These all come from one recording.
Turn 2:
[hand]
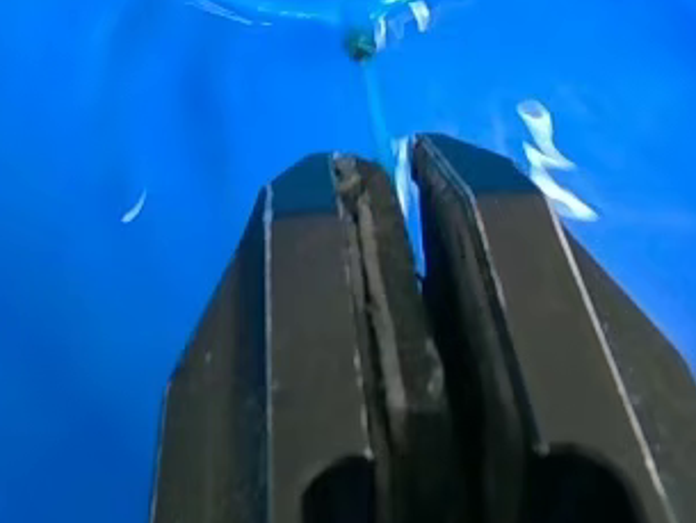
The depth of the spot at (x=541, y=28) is 149 millimetres.
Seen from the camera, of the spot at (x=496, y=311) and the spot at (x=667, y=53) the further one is the spot at (x=667, y=53).
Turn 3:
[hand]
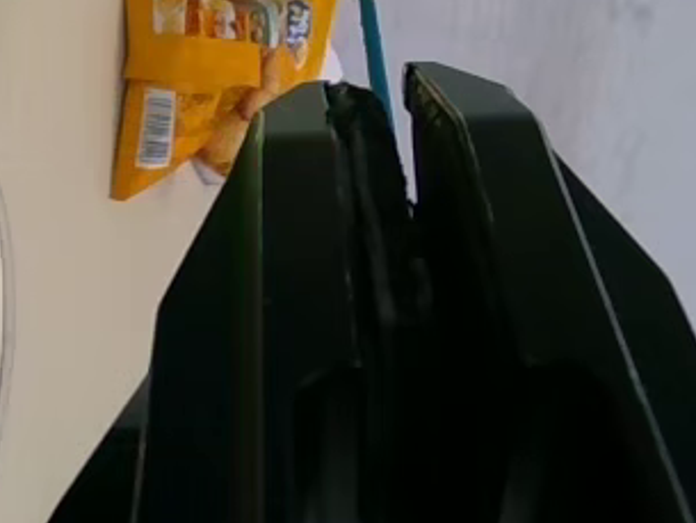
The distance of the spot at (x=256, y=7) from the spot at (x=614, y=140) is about 367 millimetres.
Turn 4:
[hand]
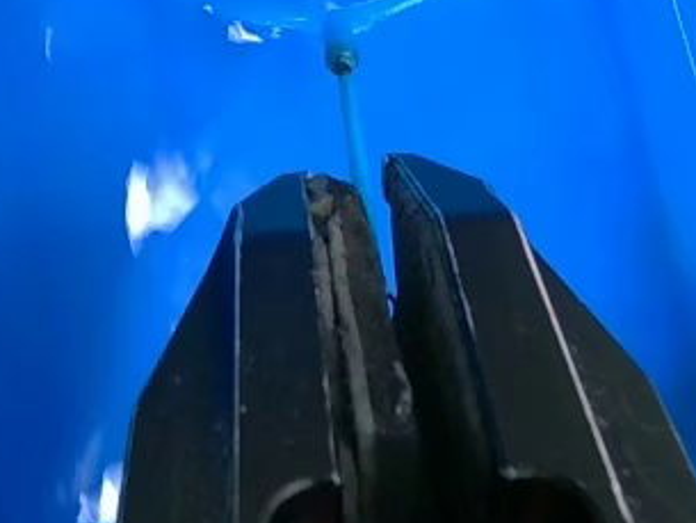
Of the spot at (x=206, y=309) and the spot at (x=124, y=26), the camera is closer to the spot at (x=206, y=309).
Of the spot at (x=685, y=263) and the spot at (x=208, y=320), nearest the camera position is the spot at (x=208, y=320).
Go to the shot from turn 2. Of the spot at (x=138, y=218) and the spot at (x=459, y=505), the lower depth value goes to the spot at (x=459, y=505).
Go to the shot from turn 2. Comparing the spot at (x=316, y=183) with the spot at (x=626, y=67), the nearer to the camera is the spot at (x=316, y=183).
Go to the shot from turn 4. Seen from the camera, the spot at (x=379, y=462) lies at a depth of 62 millimetres.
